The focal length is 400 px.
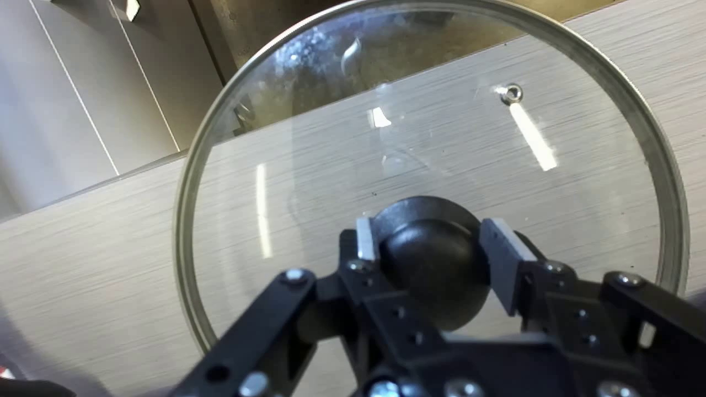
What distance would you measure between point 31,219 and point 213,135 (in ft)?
0.774

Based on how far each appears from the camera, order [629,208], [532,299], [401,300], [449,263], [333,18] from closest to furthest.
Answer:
1. [401,300]
2. [532,299]
3. [449,263]
4. [333,18]
5. [629,208]

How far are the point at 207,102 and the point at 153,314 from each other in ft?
2.494

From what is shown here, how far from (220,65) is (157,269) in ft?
3.176

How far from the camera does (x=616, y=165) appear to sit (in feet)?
1.001

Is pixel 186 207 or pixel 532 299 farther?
pixel 186 207

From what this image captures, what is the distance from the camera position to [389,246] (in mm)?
157

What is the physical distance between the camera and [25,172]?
44.0 cm

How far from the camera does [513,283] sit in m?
0.138

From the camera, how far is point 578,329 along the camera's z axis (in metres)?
0.092

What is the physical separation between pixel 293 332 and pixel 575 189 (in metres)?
0.281

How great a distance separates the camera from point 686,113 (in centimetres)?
29.4

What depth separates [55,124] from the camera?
504mm

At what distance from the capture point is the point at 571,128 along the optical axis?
30.0cm

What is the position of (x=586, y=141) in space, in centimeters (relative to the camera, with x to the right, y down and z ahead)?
(17.2, -4.4, 30.2)

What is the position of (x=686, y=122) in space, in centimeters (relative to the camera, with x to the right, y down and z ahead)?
(24.2, -5.7, 29.6)

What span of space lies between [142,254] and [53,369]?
0.498 feet

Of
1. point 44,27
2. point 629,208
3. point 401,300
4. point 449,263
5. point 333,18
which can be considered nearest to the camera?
point 401,300

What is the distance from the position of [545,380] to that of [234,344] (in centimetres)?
6.8

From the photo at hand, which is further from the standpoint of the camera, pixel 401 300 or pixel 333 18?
pixel 333 18

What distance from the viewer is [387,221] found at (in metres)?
0.165

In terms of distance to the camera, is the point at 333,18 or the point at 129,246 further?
the point at 129,246

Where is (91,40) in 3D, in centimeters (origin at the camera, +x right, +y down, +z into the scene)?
(-40.9, -24.9, 63.0)
